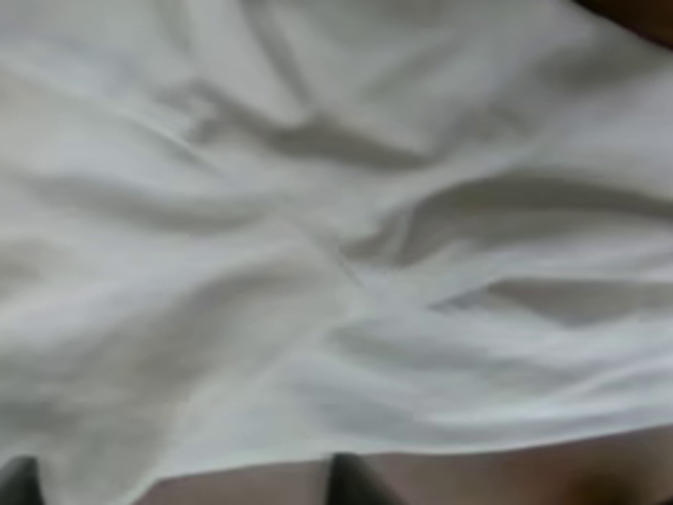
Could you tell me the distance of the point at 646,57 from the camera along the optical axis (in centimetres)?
31.8

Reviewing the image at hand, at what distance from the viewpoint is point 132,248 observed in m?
0.220

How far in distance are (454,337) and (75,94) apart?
0.660 feet

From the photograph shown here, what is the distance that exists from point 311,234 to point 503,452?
21.3cm

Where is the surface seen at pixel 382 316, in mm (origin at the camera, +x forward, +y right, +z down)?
(298, 16, 24)

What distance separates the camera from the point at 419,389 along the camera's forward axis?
1.117ft

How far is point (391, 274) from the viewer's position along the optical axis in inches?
11.15

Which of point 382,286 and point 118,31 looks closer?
point 118,31

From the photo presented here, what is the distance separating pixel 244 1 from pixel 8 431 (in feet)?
0.474

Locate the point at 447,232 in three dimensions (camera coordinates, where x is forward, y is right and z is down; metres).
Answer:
(0.291, 0.039, -0.008)

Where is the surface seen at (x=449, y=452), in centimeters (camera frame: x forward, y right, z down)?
(38.3, 5.2, 9.5)

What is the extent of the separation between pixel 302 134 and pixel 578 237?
0.147 m

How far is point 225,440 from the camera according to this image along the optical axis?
284 millimetres

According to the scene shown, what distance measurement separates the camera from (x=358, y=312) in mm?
288

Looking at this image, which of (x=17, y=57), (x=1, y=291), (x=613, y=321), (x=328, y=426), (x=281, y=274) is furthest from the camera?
(x=613, y=321)

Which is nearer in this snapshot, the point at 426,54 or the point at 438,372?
the point at 426,54

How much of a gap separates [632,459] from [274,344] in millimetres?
333

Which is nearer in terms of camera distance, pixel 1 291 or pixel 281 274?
pixel 1 291

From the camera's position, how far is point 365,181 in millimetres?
258

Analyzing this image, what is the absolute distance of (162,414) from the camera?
25.3 cm

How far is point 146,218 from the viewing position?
0.218m

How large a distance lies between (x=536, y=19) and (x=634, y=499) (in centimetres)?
39.3

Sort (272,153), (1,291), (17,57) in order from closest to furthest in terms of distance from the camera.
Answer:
(17,57), (1,291), (272,153)
